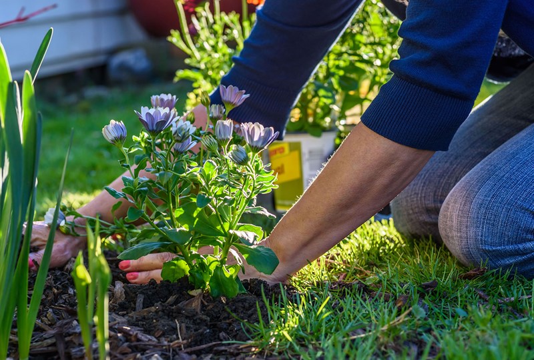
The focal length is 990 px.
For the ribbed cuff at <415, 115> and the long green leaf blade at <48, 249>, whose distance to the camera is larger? The ribbed cuff
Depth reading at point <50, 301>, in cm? Around 121.8 centimeters
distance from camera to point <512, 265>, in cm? Around 126.0 centimeters
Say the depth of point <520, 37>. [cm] Around 121.9 centimeters
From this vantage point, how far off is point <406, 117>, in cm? Around 113.9 centimeters
